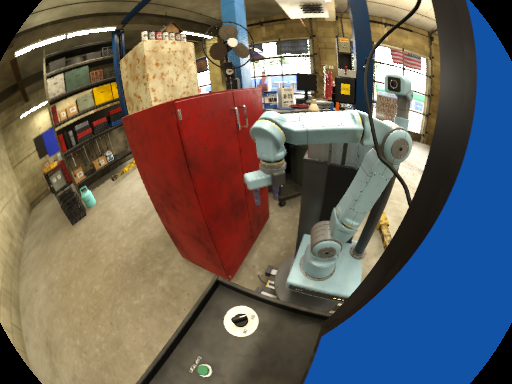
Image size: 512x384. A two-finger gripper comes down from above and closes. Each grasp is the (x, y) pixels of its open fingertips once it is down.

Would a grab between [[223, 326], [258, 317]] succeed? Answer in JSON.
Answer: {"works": true}

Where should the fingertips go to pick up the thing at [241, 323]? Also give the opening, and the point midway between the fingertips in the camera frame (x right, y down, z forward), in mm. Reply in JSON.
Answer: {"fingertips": [[238, 314], [243, 331]], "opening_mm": 42, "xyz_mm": [-32, 270, 285]}

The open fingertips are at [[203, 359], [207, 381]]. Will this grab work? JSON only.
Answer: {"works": true}

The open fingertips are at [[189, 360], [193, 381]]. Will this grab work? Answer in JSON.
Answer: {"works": false, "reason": "misses"}

